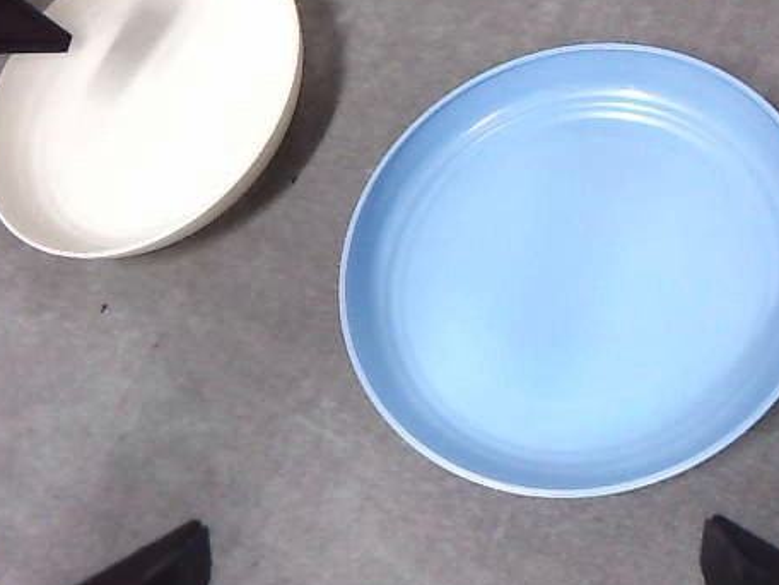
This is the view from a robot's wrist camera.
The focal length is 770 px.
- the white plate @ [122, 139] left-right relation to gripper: left
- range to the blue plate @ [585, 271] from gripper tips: 0.229m
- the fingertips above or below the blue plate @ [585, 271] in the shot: below
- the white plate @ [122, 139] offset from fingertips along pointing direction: 0.347m
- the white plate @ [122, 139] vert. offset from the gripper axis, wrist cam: up by 0.029m
